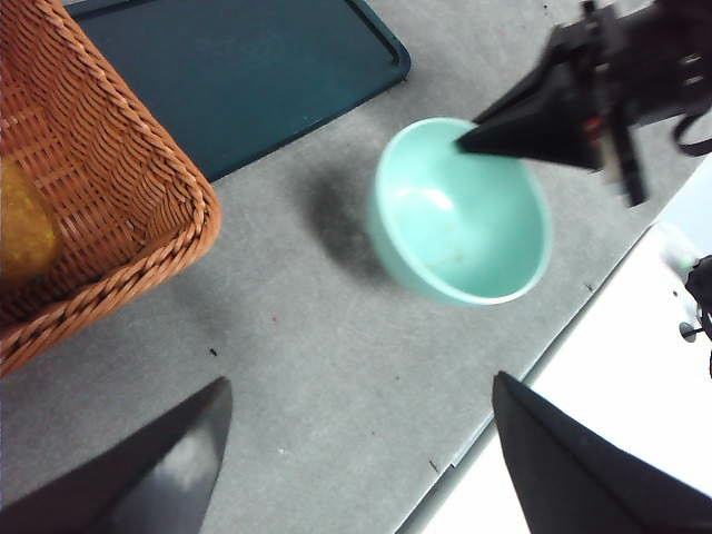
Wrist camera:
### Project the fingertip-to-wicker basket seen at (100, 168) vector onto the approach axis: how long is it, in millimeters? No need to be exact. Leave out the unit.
202

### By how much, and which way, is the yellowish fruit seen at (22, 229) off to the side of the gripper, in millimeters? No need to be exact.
166 left

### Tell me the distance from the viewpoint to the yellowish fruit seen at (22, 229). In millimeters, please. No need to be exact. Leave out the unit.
244

